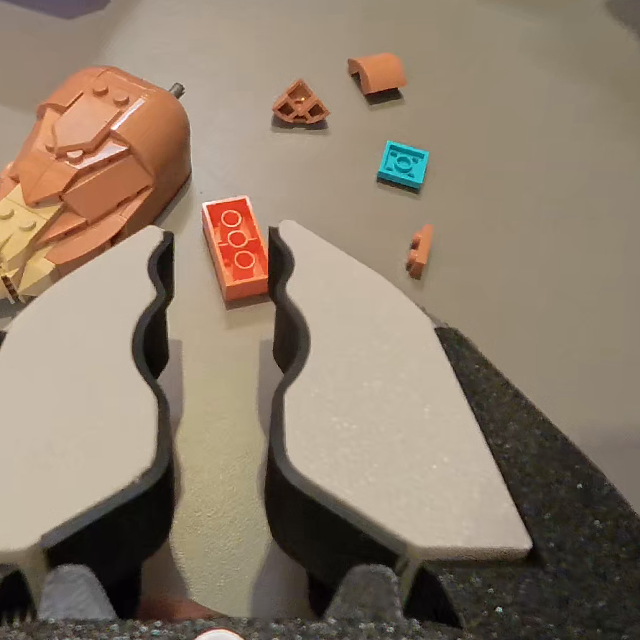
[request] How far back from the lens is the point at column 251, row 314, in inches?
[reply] roughly 7.2 inches
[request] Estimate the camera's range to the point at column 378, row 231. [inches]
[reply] roughly 8.1 inches
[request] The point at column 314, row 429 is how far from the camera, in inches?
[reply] roughly 3.1 inches
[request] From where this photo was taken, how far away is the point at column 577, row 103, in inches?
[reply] roughly 10.0 inches
